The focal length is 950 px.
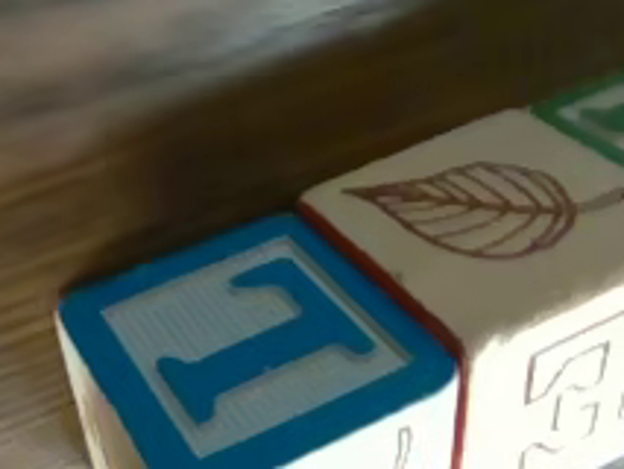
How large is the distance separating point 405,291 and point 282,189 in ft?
0.064

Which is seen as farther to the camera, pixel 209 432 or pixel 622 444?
pixel 622 444

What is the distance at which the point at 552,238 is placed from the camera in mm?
103

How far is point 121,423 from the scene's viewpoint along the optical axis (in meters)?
0.088

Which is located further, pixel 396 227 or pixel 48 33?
pixel 396 227

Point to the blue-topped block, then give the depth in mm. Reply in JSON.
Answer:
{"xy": [259, 370], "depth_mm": 92}

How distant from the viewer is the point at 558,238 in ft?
0.338

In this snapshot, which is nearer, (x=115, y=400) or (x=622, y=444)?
(x=115, y=400)

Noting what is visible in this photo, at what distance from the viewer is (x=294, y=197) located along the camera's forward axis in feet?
0.361

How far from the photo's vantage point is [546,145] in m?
0.116

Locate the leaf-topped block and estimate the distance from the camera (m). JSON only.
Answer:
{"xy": [487, 230], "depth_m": 0.104}

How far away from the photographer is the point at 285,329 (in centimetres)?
9.6

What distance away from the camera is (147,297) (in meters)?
0.099

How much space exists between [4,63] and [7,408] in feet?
0.135

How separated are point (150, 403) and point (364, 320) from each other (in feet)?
0.075

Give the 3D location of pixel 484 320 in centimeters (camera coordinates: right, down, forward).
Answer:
(1.5, 0.8, 9.4)

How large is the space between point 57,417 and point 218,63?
45mm

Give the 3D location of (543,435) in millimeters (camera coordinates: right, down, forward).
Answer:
(23, 21, 105)

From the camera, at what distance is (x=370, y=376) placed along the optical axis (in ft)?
0.301
